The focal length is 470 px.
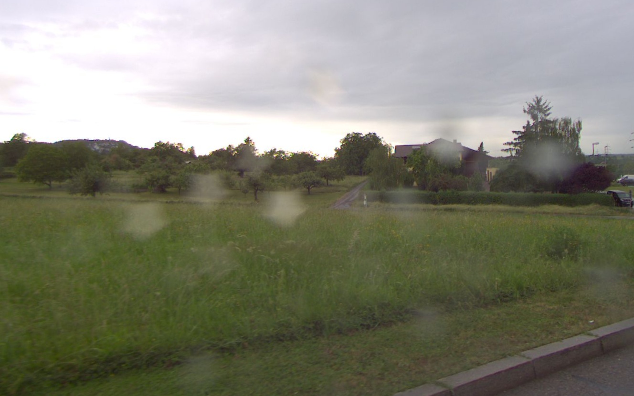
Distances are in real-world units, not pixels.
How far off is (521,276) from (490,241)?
2.46 metres

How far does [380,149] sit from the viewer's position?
68.6m

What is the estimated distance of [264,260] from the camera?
570 centimetres

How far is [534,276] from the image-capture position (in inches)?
236

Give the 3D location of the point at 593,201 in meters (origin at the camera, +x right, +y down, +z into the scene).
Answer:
(33.35, 0.40, 55.73)

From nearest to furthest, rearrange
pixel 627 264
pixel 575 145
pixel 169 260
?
pixel 169 260
pixel 627 264
pixel 575 145

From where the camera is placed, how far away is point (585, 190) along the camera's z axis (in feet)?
191

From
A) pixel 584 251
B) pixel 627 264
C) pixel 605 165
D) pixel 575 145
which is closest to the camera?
pixel 627 264

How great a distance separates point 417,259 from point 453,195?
58.9 metres

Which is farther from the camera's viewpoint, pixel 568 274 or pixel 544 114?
pixel 544 114

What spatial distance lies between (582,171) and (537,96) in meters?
11.6

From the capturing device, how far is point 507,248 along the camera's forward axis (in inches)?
311

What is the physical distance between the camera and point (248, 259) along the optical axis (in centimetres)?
549

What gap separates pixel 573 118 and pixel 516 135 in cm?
1187

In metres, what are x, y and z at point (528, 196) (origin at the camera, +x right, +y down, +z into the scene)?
(27.31, -0.13, 59.92)

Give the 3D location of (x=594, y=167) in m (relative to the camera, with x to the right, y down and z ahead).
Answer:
(35.59, -3.79, 59.11)

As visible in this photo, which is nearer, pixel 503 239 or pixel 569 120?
pixel 503 239

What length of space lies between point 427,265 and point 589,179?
61704mm

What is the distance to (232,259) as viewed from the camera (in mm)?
5572

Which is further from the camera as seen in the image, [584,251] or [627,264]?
[584,251]

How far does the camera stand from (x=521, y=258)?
7.23m

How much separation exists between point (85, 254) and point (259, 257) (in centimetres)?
237

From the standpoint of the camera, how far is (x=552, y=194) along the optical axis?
5912cm
